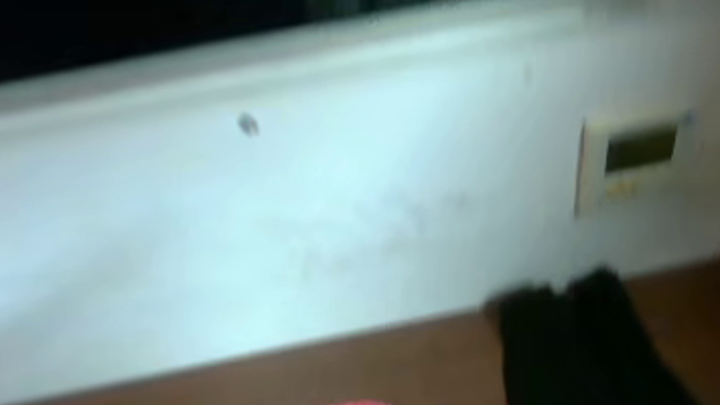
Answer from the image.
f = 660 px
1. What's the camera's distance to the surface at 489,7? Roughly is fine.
24 in.
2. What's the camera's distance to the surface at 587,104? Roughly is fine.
26 in.
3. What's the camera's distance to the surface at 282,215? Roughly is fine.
28 in.
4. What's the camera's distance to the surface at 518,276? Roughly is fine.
32 in.
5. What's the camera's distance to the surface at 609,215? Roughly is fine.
30 in.
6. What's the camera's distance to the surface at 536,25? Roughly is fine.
24 in.
